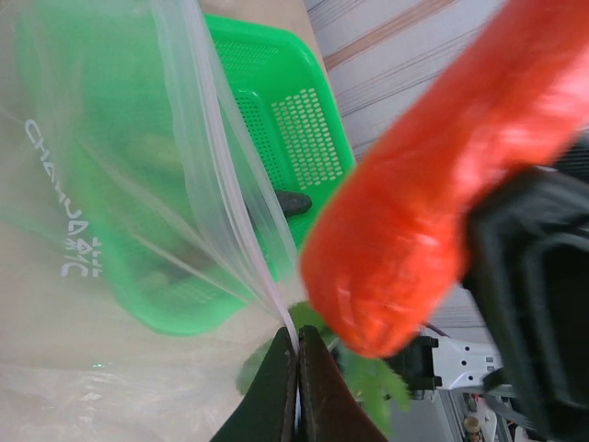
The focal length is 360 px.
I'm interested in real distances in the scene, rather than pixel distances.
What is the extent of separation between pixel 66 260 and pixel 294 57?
367 mm

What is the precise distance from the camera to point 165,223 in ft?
1.215

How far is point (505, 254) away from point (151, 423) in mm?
344

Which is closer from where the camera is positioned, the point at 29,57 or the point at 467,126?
the point at 467,126

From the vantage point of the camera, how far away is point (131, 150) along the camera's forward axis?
355 millimetres

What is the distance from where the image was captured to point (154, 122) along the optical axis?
376 millimetres

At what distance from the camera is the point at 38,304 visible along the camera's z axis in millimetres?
277

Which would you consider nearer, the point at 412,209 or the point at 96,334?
the point at 412,209

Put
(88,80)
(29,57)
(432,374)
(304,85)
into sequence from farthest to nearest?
(304,85) > (432,374) > (88,80) > (29,57)

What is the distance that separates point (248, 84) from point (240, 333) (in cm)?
33.8

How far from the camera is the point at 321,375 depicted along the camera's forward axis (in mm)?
68

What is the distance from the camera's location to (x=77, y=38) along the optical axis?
331mm

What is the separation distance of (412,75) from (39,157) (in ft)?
2.117

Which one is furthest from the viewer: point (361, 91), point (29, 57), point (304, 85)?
point (361, 91)

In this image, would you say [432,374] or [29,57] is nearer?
[29,57]

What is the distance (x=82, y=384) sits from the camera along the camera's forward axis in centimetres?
29.1

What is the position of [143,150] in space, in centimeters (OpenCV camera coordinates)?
(-15.1, -7.0, 36.5)

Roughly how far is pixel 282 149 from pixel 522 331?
1.526ft

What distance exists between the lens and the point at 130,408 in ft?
1.034

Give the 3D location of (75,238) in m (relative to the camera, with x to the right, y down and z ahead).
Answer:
(-0.183, 0.016, 0.303)

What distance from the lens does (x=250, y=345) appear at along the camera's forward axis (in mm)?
430

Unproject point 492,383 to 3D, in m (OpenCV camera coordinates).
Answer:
(0.243, 0.198, 0.427)
